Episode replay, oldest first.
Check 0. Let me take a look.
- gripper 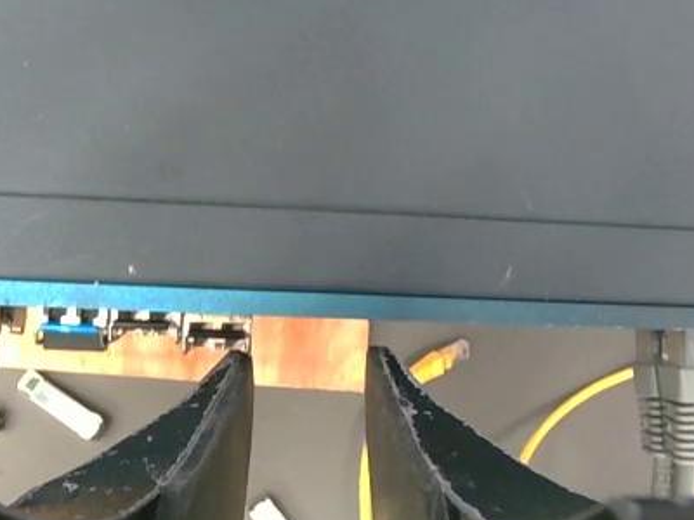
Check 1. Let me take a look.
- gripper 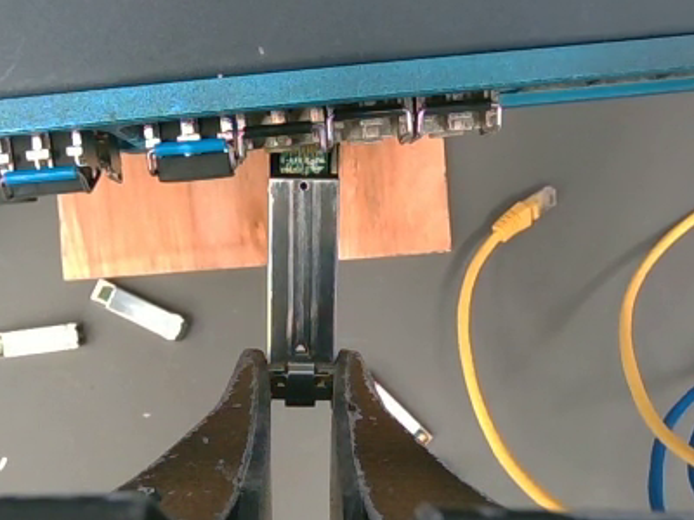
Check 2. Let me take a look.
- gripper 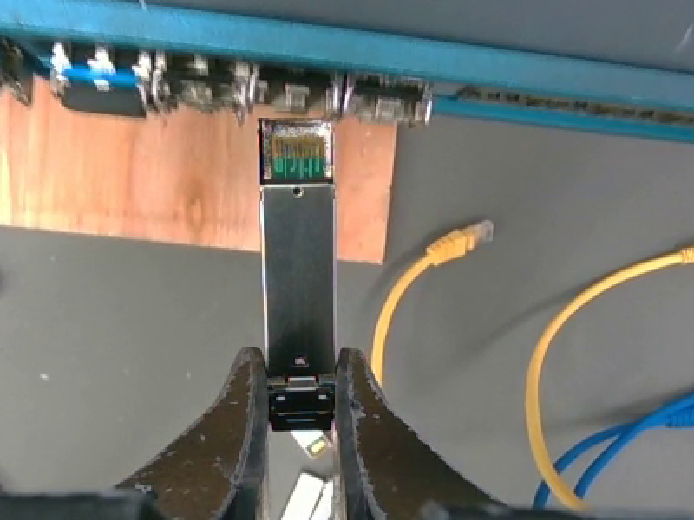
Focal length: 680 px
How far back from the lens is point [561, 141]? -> roughly 41.1 centimeters
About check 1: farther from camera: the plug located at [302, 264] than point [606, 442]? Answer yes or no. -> no
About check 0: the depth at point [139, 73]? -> roughly 12.9 centimeters
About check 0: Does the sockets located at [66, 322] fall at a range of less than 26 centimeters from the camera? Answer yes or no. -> yes
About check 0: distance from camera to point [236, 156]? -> roughly 13.1 centimeters
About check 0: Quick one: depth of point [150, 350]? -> roughly 40.3 centimeters
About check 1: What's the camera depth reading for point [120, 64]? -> roughly 9.6 centimeters
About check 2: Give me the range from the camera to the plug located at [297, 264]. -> roughly 12.6 centimeters
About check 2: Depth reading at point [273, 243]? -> roughly 12.4 centimeters
